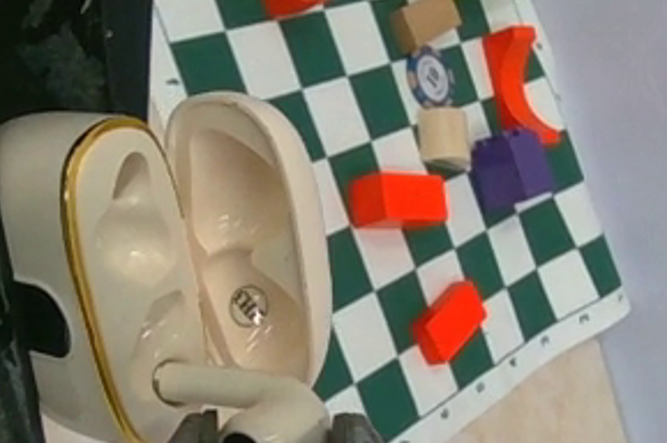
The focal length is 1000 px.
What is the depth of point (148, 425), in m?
0.154
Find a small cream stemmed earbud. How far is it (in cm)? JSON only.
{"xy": [275, 430], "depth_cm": 14.2}
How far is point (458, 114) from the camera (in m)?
0.573
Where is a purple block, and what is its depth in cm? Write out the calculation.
Location: (506, 158)
Edges: (471, 183), (546, 154)
Apparent size = sqrt((546 - 471)**2 + (183 - 154)**2) = 80 px
Actual size ~ 4.8 cm
Distance = focal length * actual size / apparent size = 1000 * 4.8 / 80 = 60.0 cm
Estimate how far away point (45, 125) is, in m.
0.142
